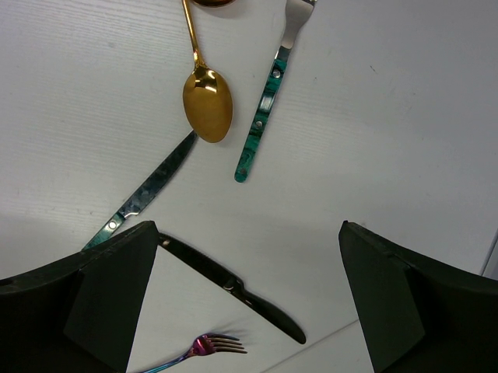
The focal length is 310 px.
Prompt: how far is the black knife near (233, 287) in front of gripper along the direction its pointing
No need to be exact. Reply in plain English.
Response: 5 cm along the approach axis.

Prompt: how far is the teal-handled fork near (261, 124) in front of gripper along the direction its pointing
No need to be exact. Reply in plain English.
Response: 14 cm along the approach axis.

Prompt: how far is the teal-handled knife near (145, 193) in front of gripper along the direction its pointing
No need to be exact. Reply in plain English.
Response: 11 cm along the approach axis.

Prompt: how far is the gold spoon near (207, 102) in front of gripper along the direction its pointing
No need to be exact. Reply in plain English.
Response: 14 cm along the approach axis.

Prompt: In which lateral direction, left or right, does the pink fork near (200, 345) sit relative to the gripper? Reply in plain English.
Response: Should be left.

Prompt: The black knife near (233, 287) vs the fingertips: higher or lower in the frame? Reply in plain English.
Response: In the frame, the black knife near (233, 287) appears lower than the fingertips.

